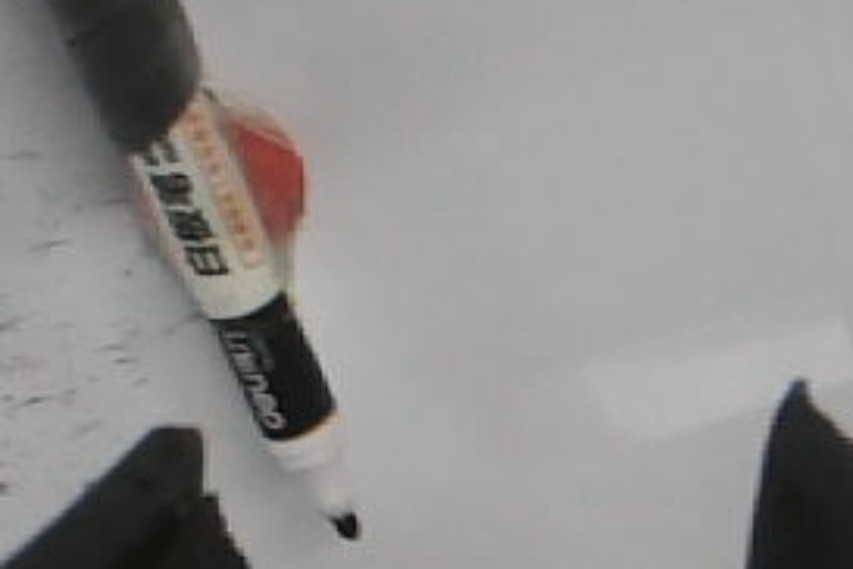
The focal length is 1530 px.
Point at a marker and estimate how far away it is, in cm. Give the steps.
Location: (173, 170)
Endpoints: (145, 214), (241, 170)
Size in the image = sqrt((241 - 145)^2 + (214 - 170)^2) = 106 px
Physical size ≈ 1.8 cm
Depth = focal length * physical size / size in the image = 1530 * 1.8 / 106 = 26.0 cm
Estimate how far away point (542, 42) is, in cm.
28.0
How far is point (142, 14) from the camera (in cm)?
23.8
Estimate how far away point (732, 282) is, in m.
0.309
